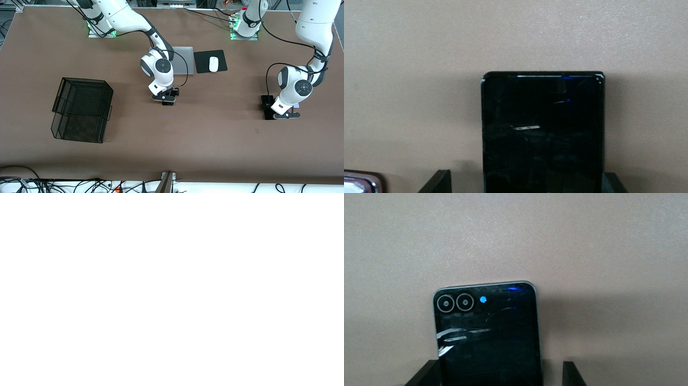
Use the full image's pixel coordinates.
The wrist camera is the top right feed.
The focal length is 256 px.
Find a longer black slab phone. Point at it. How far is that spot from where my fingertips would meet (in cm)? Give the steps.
Where the fingertips would meet: at (526, 176), depth ≈ 16.4 cm
Longer black slab phone: at (543, 149), depth ≈ 13.8 cm
Forward = object depth - fingertip depth = 13.8 - 16.4 = -2.6 cm
Right of the fingertips ≈ 1.0 cm
Down from the fingertips ≈ -2.4 cm
Total distance = √(forward² + right² + down²) = √((-2.6)² + 1.0² + (-2.4)²) = 3.7 cm
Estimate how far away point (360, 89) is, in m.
0.166
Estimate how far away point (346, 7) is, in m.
0.161
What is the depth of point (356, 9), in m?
0.160
